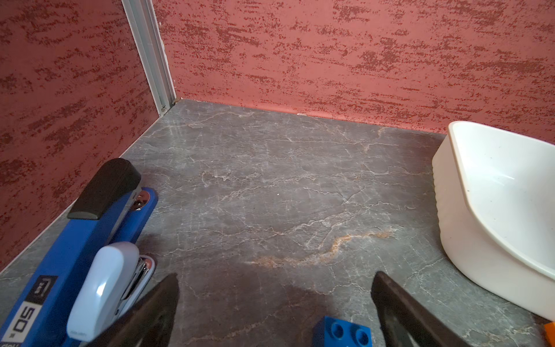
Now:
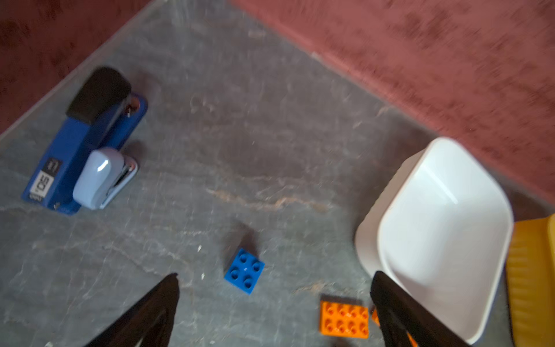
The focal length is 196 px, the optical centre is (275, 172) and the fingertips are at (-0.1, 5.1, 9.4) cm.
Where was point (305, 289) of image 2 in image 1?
out of view
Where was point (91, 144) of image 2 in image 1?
[96, 247]
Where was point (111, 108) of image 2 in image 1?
[121, 199]
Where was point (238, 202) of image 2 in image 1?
[288, 263]
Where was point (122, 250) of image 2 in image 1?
out of view
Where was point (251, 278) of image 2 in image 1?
out of view
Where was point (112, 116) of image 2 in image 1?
[120, 212]
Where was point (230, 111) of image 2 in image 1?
[244, 174]
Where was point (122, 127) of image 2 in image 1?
[131, 224]
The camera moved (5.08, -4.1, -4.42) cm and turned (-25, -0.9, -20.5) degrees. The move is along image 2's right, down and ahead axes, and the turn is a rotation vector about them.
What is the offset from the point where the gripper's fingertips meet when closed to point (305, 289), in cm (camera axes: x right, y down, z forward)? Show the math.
Same point in image 1: out of view, so can't triangulate
Depth by eye ≈ 25.1 cm
Right of the camera ≈ 3.9 cm
Down from the camera ≈ 14.0 cm
Offset = (right, down, depth) − fingertips = (3.9, 14.0, 25.1) − (-0.1, 5.1, 9.4) = (4.0, 8.9, 15.7) cm
Is that point where the fingertips would close? no
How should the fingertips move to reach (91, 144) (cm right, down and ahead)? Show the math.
Same point in image 1: (96, 247)
Lens distortion: small, but non-square pixels can throw off triangulation
Depth by eye ≈ 20.4 cm
Right of the camera ≈ -19.3 cm
Down from the camera ≈ -2.7 cm
Offset = (right, down, depth) − fingertips = (-19.3, -2.7, 20.4) − (-0.1, 5.1, 9.4) = (-19.2, -7.8, 11.0) cm
Is that point where the fingertips would close? no
